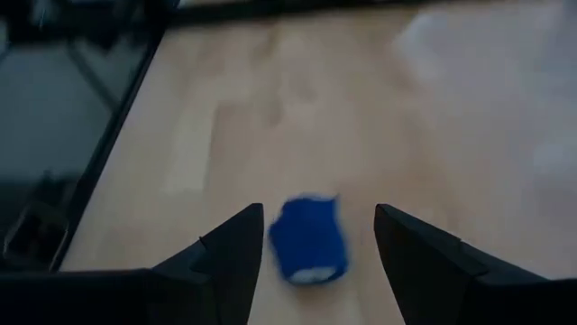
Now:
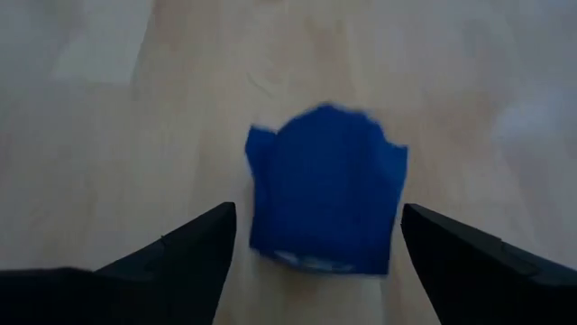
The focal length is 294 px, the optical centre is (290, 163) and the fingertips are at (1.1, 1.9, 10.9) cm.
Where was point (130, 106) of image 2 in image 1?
[203, 202]
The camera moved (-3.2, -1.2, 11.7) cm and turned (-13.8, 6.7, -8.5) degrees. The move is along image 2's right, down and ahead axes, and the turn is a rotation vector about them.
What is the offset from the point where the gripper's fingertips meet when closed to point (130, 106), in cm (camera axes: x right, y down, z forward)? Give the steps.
Same point in image 1: (203, 202)
Lens distortion: small
With the camera's turn undone = (203, 202) rotated by (13.8, -6.7, 8.5) degrees = (164, 115)
Disparity in x = 164 - 130 = 34 px
Pixels from centre = 164 - 290 = -126 px
Depth = (focal length · move right - pixels from centre · move ahead) / disparity = (294 · (-3.2) - (-126) · 11.7) / 34 = (-940.8 - (-1474.2)) / 34 = 533.4 / 34 = 15.7 cm
Right of the camera = (x - centre x) · depth / focal length = (130 - 290) · 15.7 / 294 = -8.5 cm
Down from the camera = (y - centre y) · depth / focal length = (106 - 163) · 15.7 / 294 = -3.0 cm
Offset = (right, down, depth) - fingertips = (-8.5, -3.0, 15.7) - (1.1, 1.9, 10.9) = (-9.6, -4.9, 4.8) cm
Would the fingertips close on that exact spot? no
